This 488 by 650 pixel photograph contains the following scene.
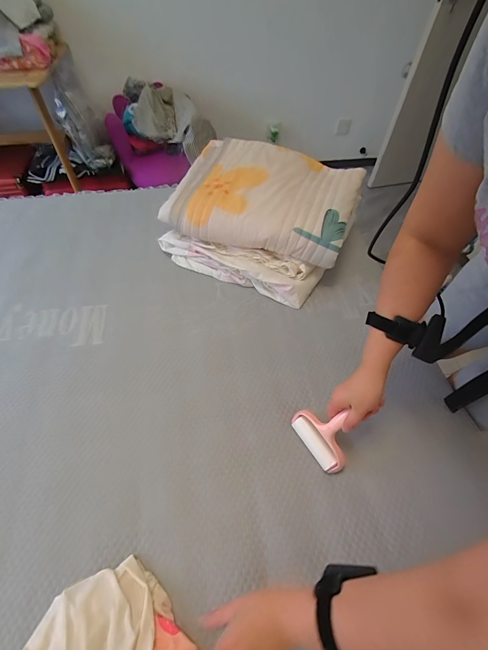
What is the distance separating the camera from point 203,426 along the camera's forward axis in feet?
1.943

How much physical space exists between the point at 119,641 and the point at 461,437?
636 millimetres

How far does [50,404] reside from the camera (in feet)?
2.004

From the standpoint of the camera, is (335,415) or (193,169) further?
(193,169)

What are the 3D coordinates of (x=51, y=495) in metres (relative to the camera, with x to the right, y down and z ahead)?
(-0.337, 0.299, 0.517)

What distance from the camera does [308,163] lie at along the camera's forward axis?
0.839 m

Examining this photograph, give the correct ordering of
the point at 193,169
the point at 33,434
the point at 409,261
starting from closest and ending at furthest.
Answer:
the point at 409,261
the point at 33,434
the point at 193,169

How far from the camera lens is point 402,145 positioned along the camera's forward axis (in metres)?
1.812

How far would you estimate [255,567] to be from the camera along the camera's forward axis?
18.40 inches

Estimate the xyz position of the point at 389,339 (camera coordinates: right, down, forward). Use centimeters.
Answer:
(21.2, 2.1, 43.1)

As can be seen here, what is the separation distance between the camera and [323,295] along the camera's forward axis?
77.9 centimetres

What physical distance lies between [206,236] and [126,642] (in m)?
0.760

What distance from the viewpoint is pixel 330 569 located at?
1.266 ft

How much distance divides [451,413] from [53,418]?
79.6 cm

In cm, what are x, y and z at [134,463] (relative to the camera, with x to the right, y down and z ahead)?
(-20.2, 25.7, 54.6)

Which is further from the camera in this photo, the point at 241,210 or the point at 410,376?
the point at 241,210

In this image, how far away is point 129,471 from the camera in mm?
539

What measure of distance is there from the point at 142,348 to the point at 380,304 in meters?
0.504

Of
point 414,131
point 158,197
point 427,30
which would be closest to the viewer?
point 158,197

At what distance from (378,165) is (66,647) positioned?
2404 mm

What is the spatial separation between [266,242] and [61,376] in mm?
556

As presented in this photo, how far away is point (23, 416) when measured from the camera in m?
0.594

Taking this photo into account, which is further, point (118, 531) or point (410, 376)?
point (410, 376)
